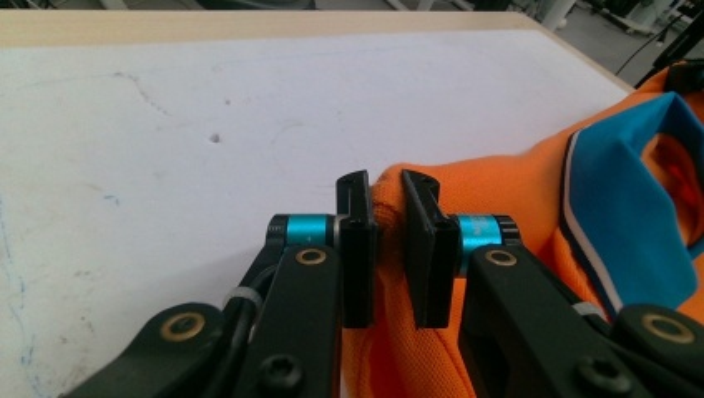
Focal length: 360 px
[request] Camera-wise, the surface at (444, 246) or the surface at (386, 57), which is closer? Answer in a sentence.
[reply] The surface at (444, 246) is in front.
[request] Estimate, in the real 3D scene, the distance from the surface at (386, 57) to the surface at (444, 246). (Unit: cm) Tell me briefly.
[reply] Roughly 26.7 centimeters in a straight line.
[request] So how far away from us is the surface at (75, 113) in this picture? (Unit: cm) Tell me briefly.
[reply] Roughly 17.4 centimeters from the viewpoint.
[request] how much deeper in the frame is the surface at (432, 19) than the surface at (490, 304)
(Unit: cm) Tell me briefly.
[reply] Roughly 34.7 centimeters.
